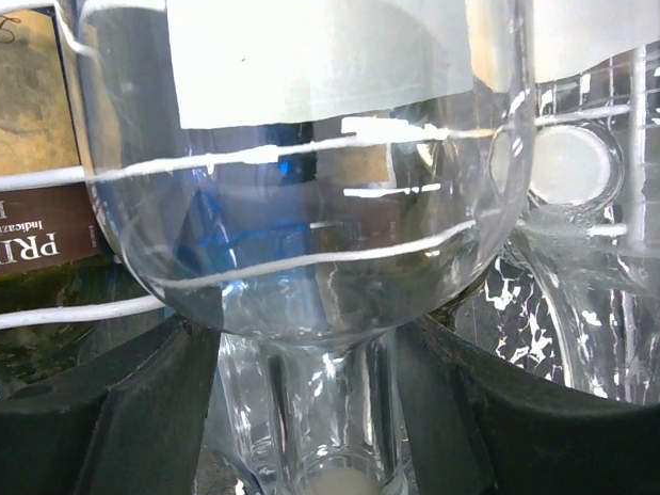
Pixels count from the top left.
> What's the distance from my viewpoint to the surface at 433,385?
Roughly 4 inches.
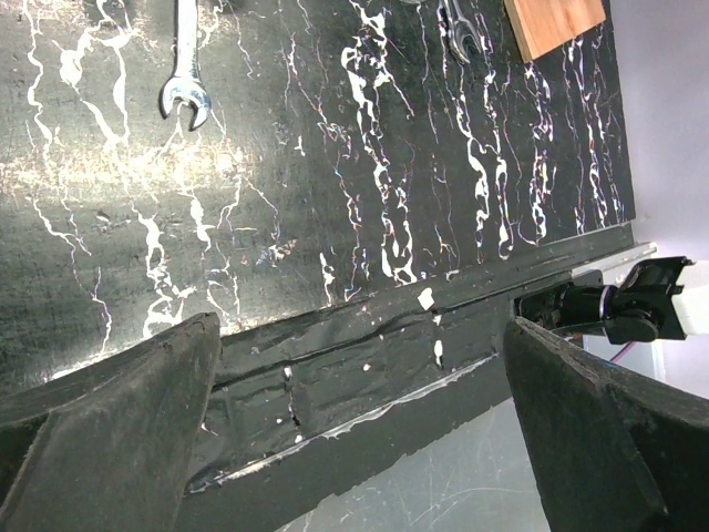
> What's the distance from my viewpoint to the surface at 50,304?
Roughly 11 inches.
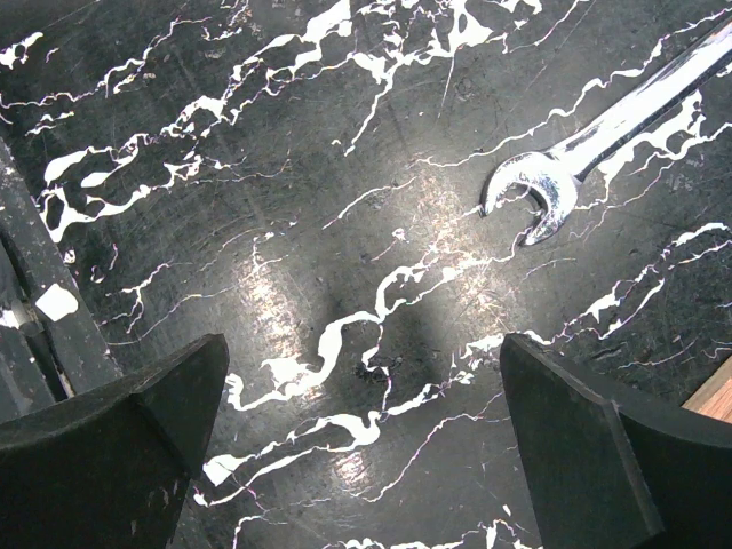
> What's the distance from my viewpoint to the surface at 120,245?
Roughly 10 inches.
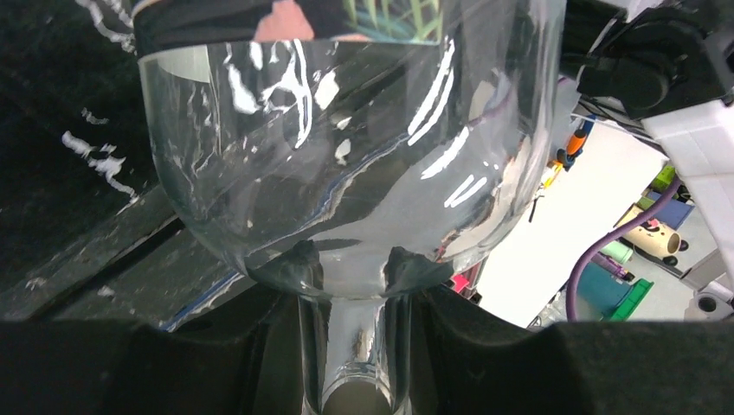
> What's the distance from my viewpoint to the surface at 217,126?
Roughly 3 inches.
